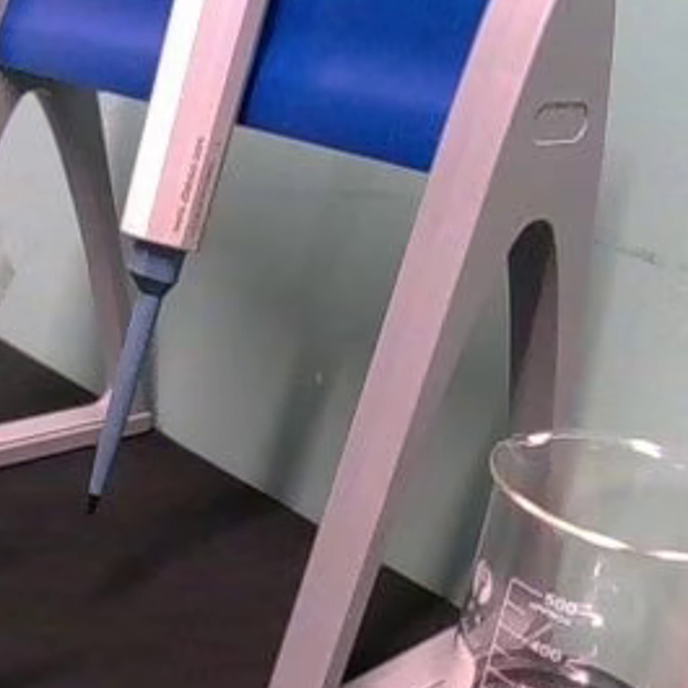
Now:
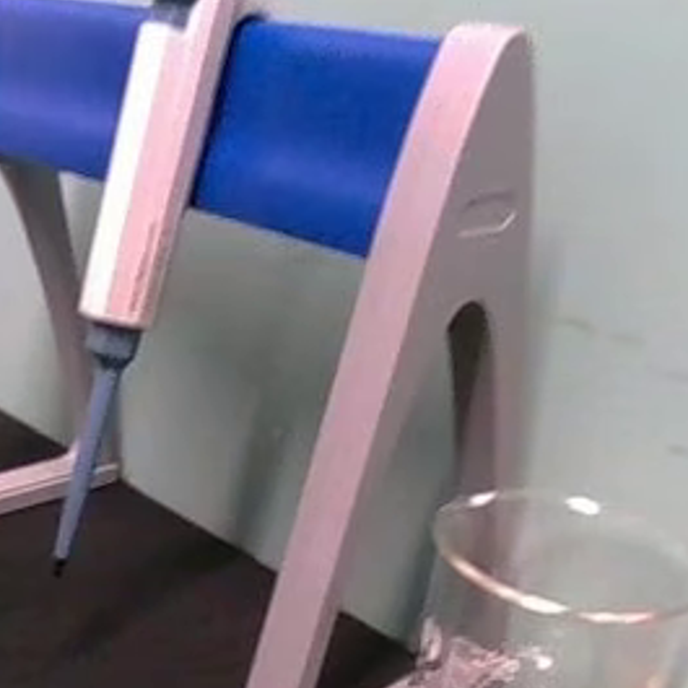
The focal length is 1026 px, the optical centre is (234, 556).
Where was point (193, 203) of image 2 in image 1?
[242, 120]
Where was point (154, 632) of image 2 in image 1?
[187, 578]
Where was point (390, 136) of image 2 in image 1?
[457, 39]
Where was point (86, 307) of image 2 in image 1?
[128, 228]
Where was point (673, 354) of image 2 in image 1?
out of view
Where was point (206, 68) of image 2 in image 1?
out of view
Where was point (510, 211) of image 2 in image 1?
[583, 122]
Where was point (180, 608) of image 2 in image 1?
[214, 556]
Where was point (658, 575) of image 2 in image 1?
out of view
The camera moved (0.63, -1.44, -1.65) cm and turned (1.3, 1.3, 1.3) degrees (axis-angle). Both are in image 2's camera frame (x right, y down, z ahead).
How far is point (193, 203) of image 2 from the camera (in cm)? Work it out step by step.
In image 1: (242, 120)
Lens distortion: small
Corrected for the turn = (242, 120) rotated by (-1.3, -1.3, -1.3) degrees = (209, 147)
Parallax in y = 147 − 203 = -56 px
Pixels from centre = 147 − 556 = -409 px
Depth = (focal length × move down − pixels from centre × move ahead) / parallax = (1026 × (-1.44) − (-409) × (-1.65)) / (-56) = (-1477.44 − 674.85) / (-56) = -2152.29 / (-56) = 38.4 cm
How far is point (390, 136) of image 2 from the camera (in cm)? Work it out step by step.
In image 1: (457, 39)
Lens distortion: small
Corrected for the turn = (457, 39) rotated by (-1.3, -1.3, -1.3) degrees = (419, 66)
Parallax in y = 66 − 136 = -70 px
Pixels from centre = 66 − 556 = -490 px
Depth = (focal length × move down − pixels from centre × move ahead) / parallax = (1026 × (-1.44) − (-490) × (-1.65)) / (-70) = (-1477.44 − 808.5) / (-70) = -2285.94 / (-70) = 32.7 cm
